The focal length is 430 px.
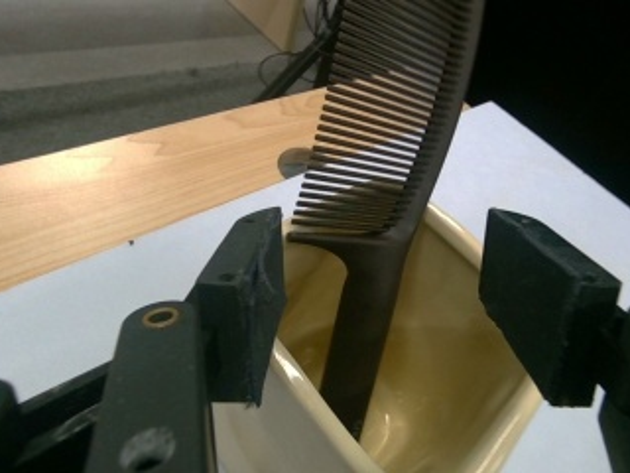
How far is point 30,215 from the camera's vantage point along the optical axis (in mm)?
254

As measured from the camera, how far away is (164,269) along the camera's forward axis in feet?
0.758

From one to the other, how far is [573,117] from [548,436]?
94.6 cm

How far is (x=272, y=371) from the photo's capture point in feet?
0.277

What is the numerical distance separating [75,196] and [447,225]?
0.231 meters

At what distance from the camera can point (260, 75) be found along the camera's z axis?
169.4 cm

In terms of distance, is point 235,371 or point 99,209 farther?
point 99,209

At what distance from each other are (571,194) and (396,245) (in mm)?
346

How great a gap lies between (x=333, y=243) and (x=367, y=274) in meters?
0.020

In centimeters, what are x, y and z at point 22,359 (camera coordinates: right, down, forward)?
(-12.4, 5.2, 18.8)

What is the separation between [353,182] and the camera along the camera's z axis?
0.113m

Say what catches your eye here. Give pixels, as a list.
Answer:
- black comb [386, 168]

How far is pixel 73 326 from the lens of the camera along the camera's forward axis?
202 mm

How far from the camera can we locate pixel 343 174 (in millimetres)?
112

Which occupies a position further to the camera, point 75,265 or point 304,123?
point 304,123

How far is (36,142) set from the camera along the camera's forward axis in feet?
3.952

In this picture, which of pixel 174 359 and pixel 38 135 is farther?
pixel 38 135

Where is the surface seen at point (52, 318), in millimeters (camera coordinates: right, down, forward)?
(-120, 37, 202)
